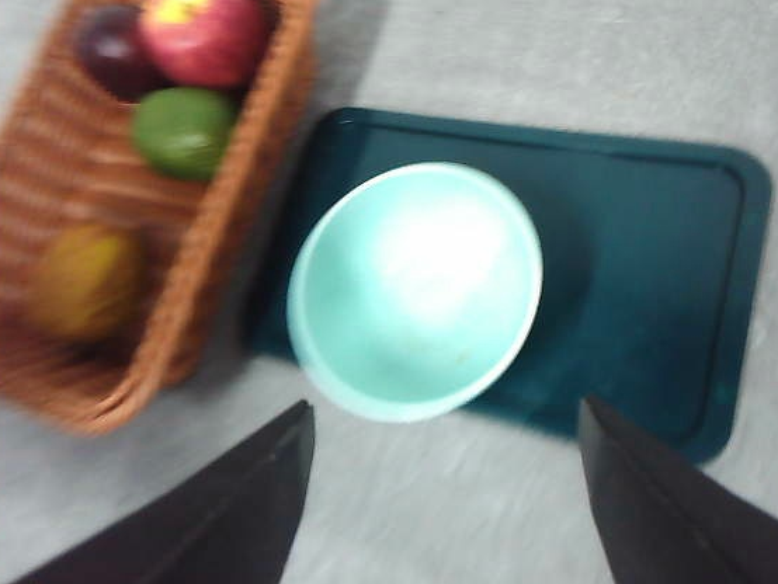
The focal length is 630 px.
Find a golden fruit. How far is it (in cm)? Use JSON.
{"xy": [82, 280], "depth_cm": 35.4}
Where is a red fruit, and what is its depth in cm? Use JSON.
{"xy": [201, 27], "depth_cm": 37.0}
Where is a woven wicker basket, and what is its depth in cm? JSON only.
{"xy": [252, 171], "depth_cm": 36.5}
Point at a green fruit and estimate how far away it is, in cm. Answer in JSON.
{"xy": [184, 134], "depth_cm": 36.6}
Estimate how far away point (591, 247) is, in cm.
33.4
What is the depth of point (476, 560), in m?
0.30
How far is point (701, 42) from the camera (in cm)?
35.7
